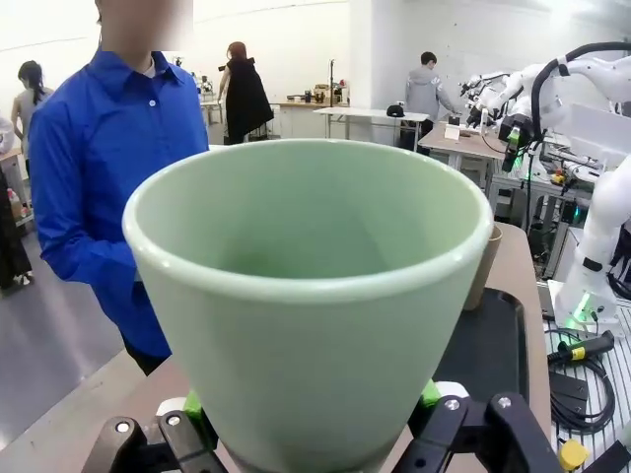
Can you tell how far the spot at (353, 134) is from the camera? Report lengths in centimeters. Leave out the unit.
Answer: 403.4
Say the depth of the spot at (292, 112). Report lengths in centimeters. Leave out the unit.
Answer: 440.3
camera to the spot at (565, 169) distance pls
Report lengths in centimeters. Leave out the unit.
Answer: 204.2
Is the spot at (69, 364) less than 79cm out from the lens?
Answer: No.
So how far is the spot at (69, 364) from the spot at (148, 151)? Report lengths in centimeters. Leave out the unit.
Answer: 162.2
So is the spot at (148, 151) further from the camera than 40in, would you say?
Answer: No.
